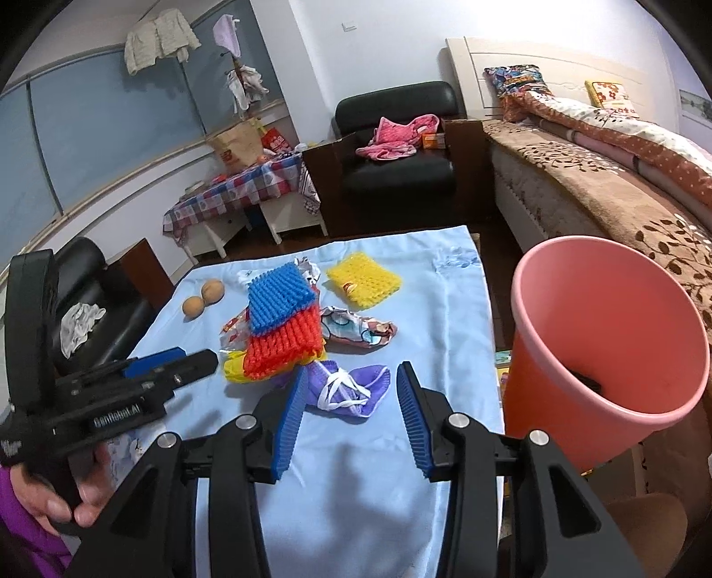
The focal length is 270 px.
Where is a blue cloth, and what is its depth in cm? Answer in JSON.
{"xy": [280, 291], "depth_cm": 21.6}
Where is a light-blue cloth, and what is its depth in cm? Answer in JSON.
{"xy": [354, 508], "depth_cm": 13.6}
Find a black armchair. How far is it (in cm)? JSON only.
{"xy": [426, 189], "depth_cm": 119.9}
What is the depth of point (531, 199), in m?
0.672
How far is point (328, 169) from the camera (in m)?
1.268
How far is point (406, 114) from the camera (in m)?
1.364
